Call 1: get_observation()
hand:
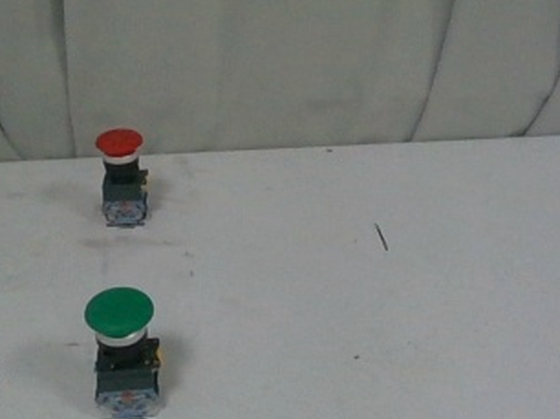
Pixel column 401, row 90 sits 27.8 inches from the camera.
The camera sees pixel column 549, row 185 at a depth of 26.9 inches.
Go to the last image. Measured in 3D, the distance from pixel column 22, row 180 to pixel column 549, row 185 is 19.0 inches.
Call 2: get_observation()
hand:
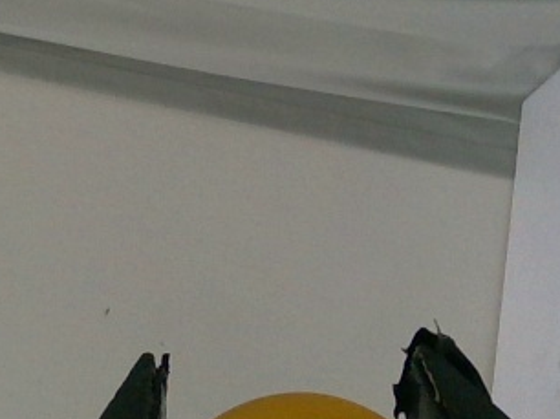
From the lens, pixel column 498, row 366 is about 31.5 inches away.
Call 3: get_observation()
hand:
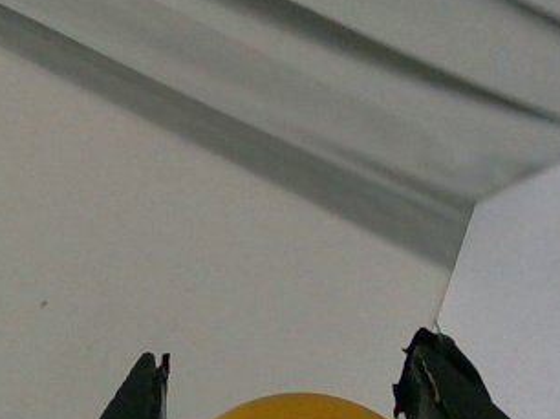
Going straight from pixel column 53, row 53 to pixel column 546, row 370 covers 24.1 inches.
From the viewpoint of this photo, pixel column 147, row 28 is 29.0 inches away.
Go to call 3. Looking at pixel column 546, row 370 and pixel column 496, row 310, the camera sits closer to pixel column 546, row 370.
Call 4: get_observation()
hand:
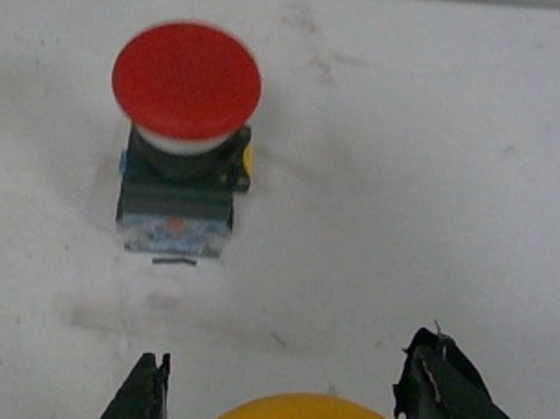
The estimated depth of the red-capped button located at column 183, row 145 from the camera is 7.4 inches.
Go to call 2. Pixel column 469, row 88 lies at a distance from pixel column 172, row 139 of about 13.1 inches.
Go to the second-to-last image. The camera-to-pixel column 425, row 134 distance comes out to 30.6 inches.
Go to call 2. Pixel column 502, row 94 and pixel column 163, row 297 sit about 17.2 inches from each other.
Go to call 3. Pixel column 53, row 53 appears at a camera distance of 32.7 inches.
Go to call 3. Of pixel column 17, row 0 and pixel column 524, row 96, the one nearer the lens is pixel column 524, row 96.
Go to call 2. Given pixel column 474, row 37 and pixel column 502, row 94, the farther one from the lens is pixel column 502, row 94.
